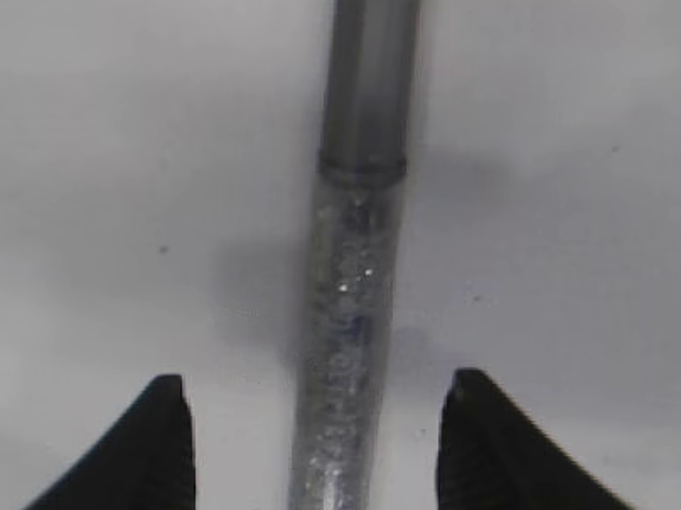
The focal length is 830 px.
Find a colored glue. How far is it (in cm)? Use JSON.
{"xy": [349, 357], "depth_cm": 13.7}
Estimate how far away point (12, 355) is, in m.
0.161
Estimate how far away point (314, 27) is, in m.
0.127
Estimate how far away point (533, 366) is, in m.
0.145
